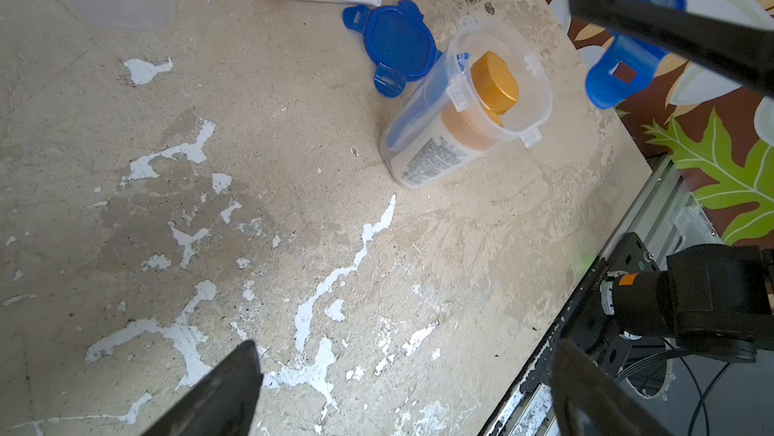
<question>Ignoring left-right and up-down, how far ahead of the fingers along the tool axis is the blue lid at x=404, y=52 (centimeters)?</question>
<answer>31.4 cm</answer>
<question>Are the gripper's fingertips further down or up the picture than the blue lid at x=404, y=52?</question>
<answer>down</answer>
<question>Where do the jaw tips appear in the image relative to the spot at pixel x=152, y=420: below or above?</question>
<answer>above</answer>
